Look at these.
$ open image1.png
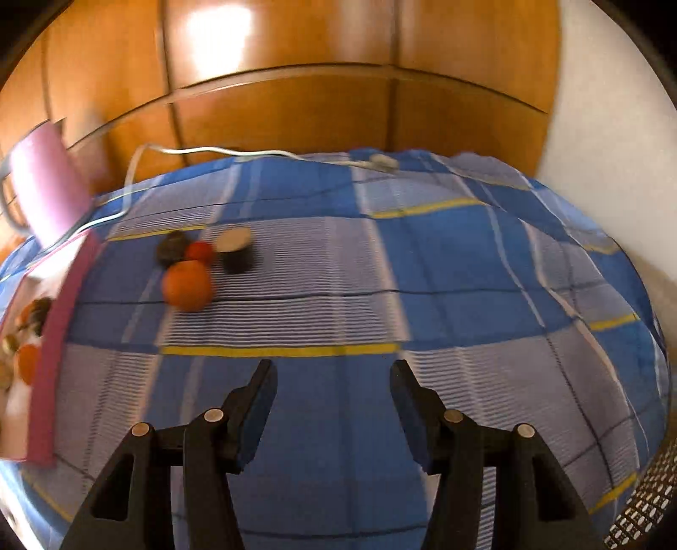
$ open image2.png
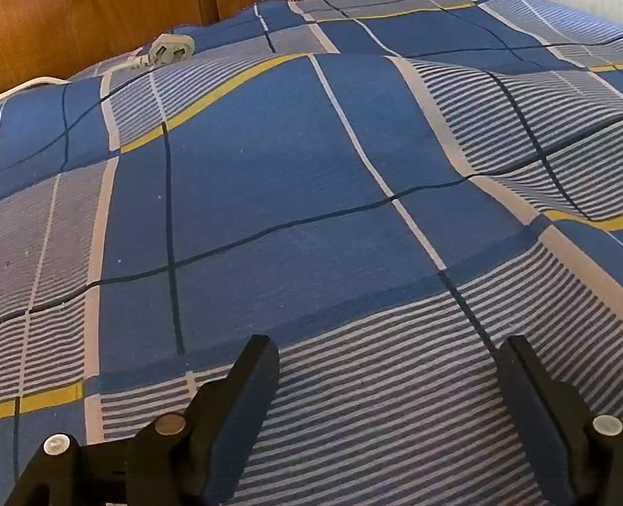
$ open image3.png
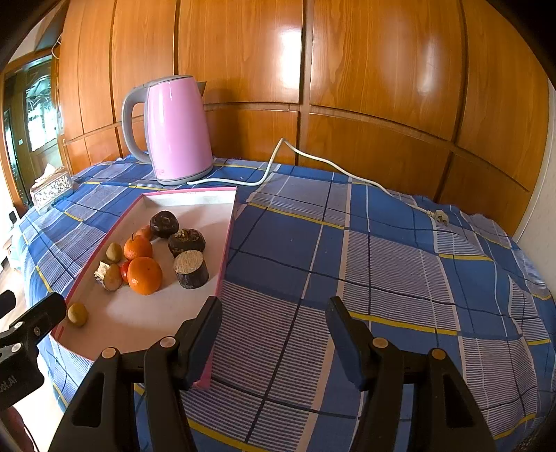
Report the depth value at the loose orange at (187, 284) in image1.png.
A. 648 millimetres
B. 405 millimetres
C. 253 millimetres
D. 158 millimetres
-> D
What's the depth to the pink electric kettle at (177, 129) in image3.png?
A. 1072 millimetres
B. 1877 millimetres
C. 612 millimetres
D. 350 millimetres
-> D
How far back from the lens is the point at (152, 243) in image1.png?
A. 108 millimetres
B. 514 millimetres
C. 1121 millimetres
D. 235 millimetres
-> D
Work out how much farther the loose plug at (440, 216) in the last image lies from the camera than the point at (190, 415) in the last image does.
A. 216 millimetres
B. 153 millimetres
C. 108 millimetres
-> A
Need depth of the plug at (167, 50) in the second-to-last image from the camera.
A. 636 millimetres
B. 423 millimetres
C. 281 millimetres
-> C
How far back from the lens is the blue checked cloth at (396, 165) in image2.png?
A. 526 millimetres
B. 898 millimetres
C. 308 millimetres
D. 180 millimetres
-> D
